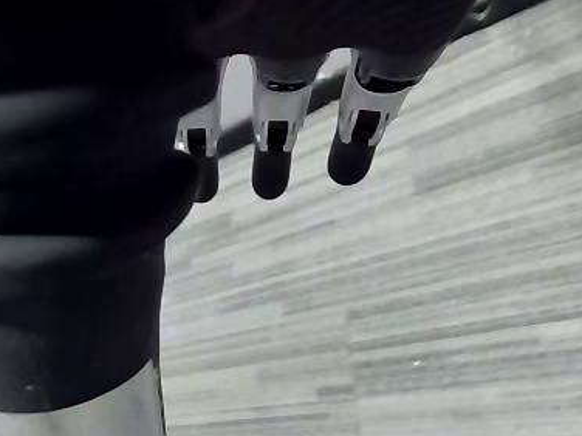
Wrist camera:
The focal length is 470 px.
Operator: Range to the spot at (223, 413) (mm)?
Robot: 719 millimetres
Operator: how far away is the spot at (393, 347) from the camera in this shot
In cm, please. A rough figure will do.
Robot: 63 centimetres
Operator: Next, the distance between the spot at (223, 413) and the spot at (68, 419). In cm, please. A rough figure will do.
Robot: 73 centimetres
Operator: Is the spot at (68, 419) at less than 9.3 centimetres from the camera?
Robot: Yes
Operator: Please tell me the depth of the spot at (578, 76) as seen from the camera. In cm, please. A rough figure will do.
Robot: 68 centimetres
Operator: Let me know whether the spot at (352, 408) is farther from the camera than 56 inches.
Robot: No
